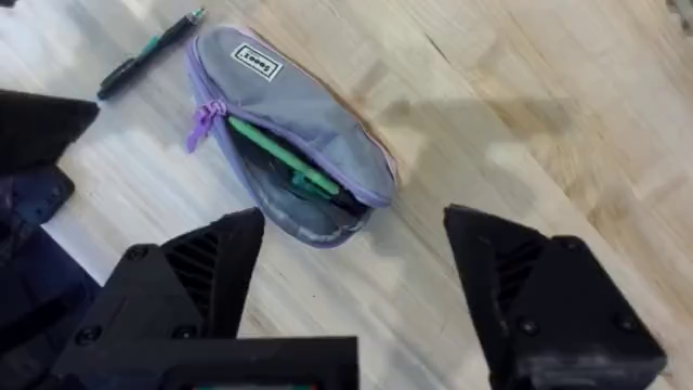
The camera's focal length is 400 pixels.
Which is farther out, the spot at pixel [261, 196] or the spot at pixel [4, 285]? spot at pixel [4, 285]
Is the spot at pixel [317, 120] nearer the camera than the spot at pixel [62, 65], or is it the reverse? spot at pixel [317, 120]
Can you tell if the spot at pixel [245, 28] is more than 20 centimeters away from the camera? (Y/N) Y
